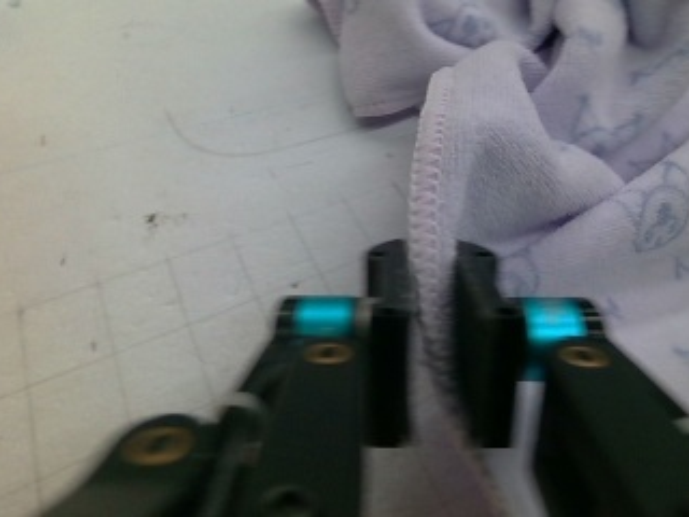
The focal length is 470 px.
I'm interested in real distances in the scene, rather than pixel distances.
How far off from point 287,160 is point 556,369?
129 mm

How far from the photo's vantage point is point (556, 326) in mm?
76

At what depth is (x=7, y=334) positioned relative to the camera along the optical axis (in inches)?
5.12

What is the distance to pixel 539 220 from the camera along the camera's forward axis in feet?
0.451

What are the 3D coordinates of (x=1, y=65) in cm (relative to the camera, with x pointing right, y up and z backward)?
(-13.7, 7.7, -19.8)

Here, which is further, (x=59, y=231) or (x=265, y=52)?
(x=265, y=52)

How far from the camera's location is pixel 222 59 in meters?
0.207

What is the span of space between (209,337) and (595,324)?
0.097 m

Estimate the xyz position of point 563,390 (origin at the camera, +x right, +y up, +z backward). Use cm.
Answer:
(3.1, -1.9, -6.3)

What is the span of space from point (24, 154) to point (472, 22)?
167 mm

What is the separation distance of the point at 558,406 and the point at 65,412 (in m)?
0.114

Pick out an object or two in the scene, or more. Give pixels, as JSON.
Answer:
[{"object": "stitched hem", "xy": [427, 162]}]

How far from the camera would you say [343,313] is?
0.274 feet

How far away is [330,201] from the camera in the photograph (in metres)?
0.161

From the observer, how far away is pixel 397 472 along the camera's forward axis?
0.112m

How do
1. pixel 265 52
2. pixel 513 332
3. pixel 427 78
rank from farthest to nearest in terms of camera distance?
pixel 265 52 → pixel 427 78 → pixel 513 332

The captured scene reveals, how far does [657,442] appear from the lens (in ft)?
0.169

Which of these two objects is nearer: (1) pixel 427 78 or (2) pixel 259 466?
(2) pixel 259 466
